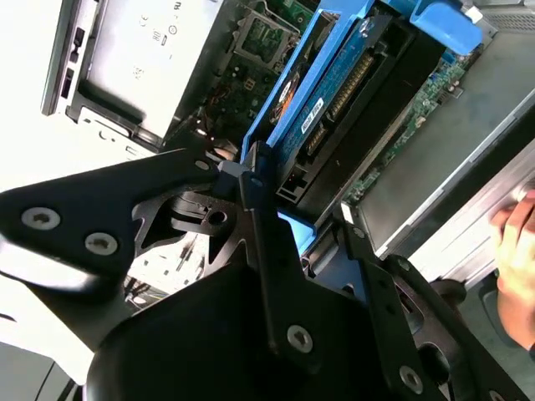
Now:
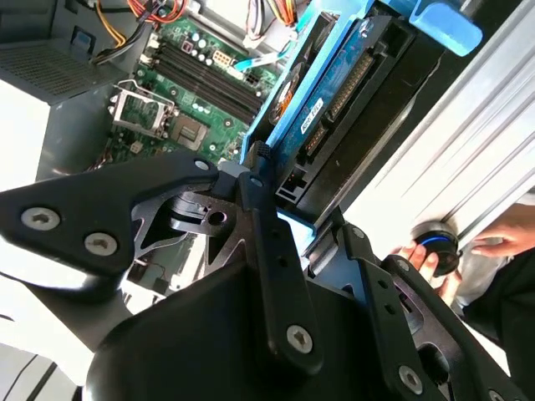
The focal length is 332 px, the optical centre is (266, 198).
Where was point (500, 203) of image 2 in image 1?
out of view
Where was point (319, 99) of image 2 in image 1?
moved
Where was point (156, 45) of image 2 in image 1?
out of view
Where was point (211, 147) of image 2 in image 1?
hidden
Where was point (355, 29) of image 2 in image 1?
moved
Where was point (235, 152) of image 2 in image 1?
hidden
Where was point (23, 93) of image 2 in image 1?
out of view
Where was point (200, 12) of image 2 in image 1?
out of view
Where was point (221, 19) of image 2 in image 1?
out of view
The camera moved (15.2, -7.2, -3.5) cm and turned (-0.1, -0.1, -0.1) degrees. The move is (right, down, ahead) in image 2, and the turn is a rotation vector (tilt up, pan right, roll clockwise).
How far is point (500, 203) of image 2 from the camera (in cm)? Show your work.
Match in image 1: out of view, so can't triangulate
Depth ~ 45.7 cm
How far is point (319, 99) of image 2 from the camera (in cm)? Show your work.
Match in image 1: it moved, so can't triangulate
Depth ~ 12.8 cm
